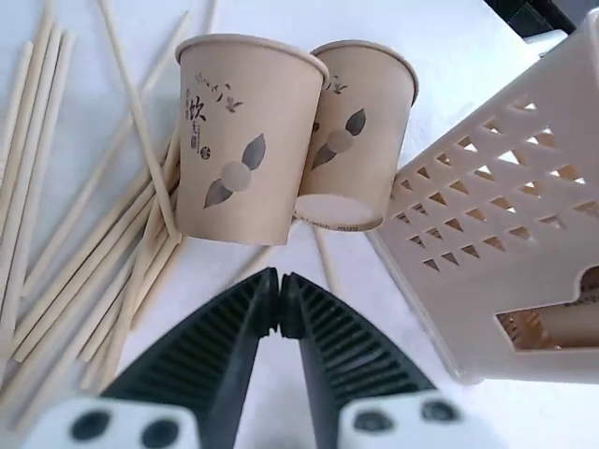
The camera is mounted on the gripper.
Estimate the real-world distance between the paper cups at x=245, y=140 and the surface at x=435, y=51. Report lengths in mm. 277
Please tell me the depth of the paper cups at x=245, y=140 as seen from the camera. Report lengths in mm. 173
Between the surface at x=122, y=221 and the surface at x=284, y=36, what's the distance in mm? 182
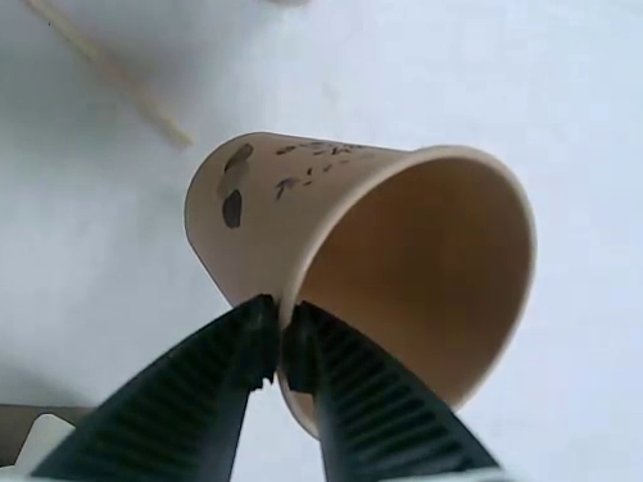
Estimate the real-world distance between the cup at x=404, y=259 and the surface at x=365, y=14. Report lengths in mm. 121
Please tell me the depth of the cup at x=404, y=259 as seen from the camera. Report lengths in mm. 198
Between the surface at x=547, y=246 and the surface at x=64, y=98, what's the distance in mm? 233
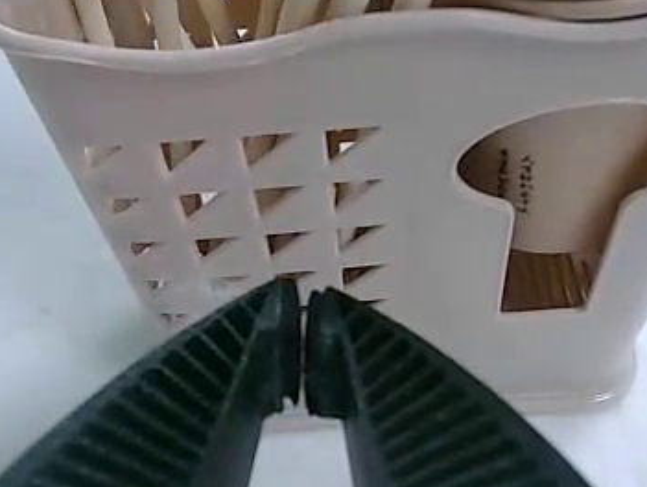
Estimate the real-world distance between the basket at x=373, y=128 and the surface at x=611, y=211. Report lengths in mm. 63
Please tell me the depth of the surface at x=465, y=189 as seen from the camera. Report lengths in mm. 168
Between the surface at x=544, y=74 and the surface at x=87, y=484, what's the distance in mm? 94
